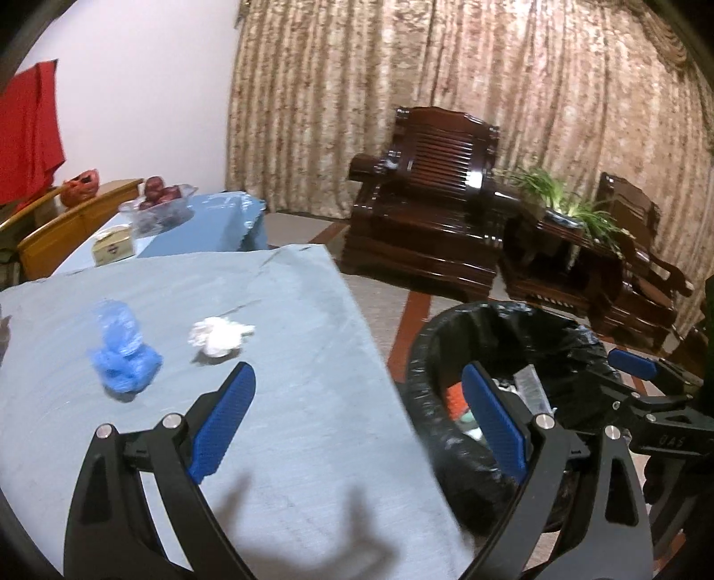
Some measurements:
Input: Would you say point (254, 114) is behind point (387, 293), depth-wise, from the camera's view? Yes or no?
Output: yes
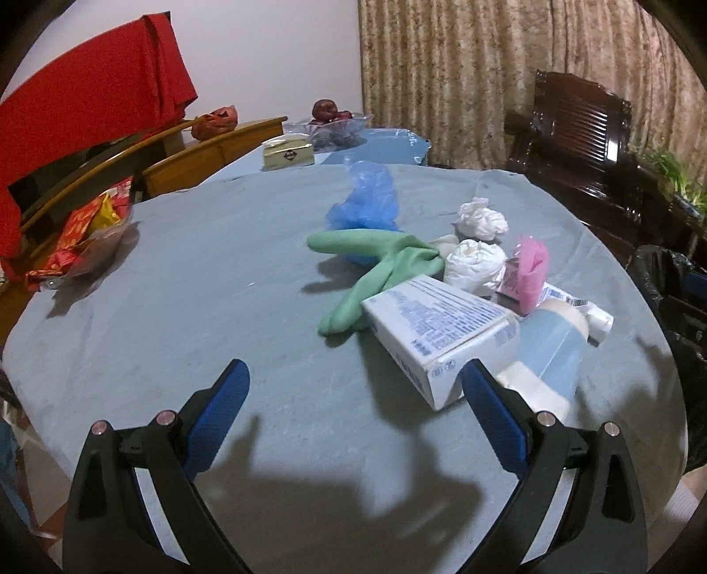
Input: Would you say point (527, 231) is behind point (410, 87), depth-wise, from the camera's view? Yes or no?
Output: no
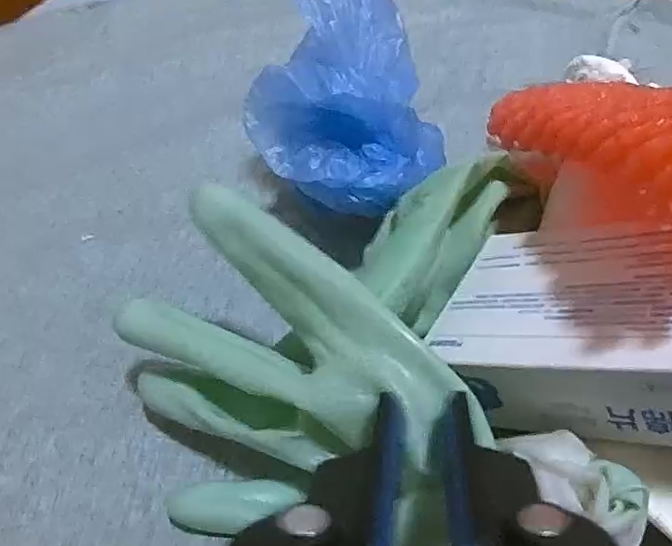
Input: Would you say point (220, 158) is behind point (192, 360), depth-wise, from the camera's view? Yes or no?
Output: yes
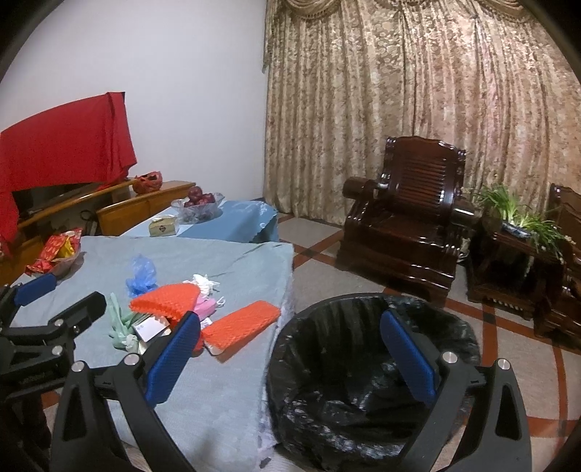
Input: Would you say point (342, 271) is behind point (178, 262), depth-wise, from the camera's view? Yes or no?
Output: yes
